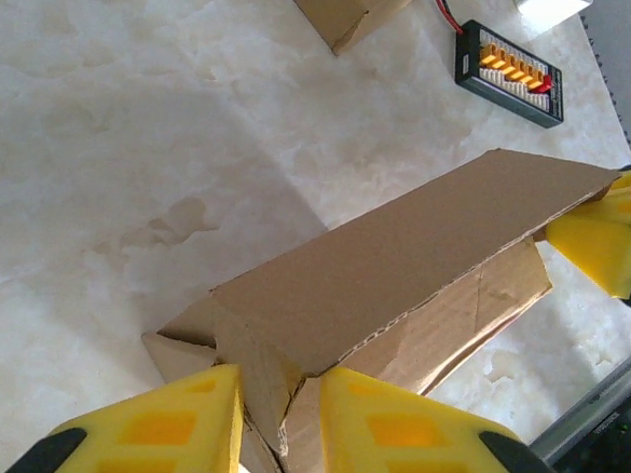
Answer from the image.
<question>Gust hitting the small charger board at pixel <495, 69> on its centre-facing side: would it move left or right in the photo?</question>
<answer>Right</answer>
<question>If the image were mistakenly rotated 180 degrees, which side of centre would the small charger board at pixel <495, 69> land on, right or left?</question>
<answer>Left</answer>
